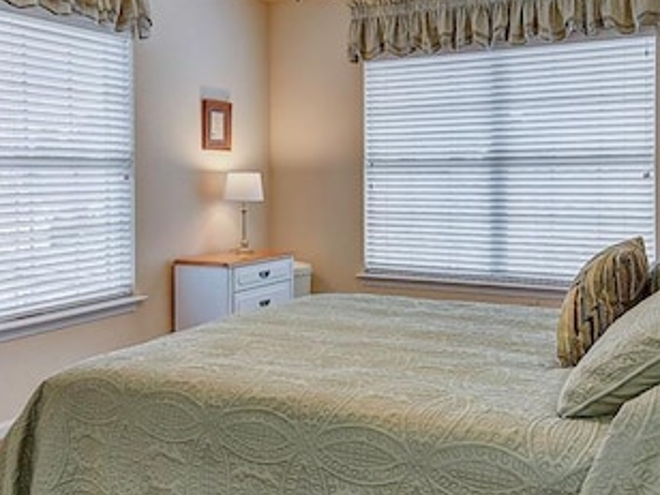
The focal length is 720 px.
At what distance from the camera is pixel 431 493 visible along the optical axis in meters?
1.63

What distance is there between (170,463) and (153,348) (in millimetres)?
494

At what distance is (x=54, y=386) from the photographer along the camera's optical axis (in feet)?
7.10

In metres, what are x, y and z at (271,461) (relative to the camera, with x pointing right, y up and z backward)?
(-0.14, -0.52, -1.83)

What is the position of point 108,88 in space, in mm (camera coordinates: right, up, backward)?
(-1252, 907, -4085)

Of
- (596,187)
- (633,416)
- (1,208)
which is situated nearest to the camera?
(633,416)

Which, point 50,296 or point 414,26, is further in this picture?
point 414,26

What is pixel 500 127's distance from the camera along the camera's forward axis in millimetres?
4498

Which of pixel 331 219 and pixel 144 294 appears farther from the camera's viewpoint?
pixel 331 219

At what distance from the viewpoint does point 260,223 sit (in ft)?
17.6

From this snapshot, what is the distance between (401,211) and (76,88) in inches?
87.6

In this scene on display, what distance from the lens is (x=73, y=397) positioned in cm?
212

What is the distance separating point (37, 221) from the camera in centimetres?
375

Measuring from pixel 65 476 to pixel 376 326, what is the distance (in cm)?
110

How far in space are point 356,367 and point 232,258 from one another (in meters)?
2.64

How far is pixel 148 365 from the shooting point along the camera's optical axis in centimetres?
216

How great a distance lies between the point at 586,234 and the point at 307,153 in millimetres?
2054

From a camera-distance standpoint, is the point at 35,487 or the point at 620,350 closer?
the point at 620,350

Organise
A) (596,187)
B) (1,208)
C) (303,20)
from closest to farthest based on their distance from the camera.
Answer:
(1,208) < (596,187) < (303,20)

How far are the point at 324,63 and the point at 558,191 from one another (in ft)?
6.24

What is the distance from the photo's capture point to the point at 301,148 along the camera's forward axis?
526cm

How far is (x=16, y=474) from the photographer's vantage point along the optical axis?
2164 millimetres

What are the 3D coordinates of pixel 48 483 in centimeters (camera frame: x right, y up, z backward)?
(-78, -65, -213)
